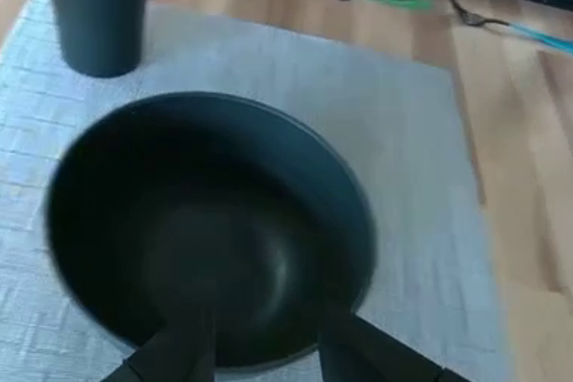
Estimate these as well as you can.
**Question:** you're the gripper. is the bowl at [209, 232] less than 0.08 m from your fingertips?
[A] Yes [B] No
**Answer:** B

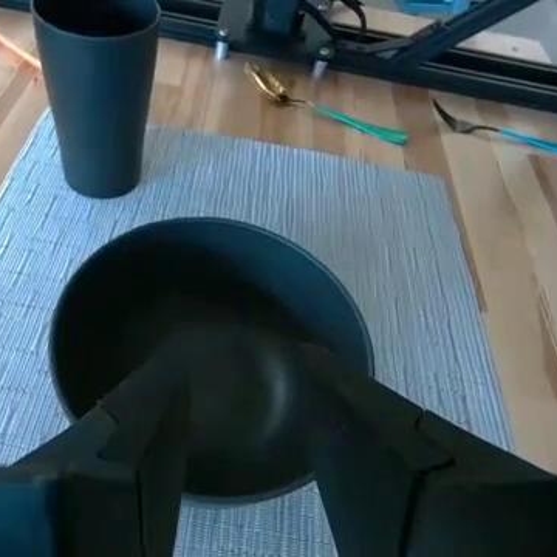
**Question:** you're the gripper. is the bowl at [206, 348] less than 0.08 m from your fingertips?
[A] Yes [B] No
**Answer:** B

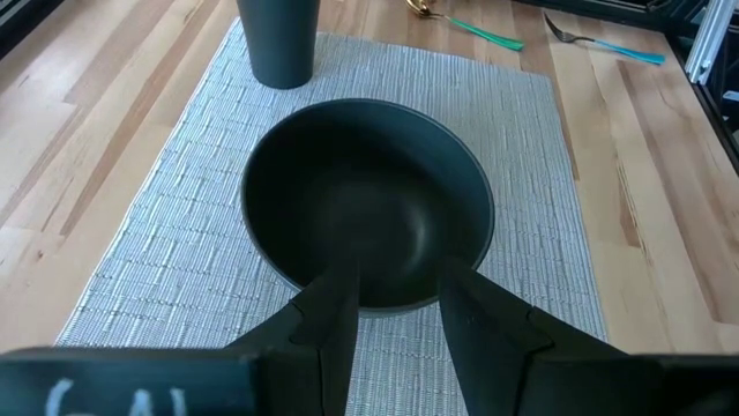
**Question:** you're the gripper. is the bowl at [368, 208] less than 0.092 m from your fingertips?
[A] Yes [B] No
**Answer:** B

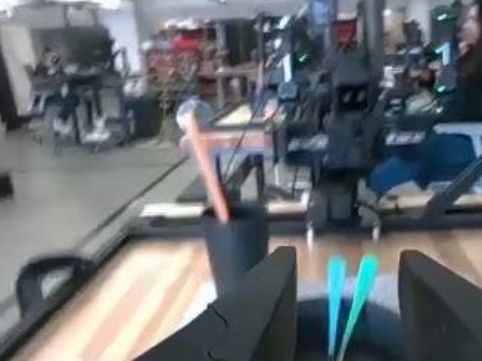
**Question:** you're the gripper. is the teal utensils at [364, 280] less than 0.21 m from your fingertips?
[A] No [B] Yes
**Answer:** A

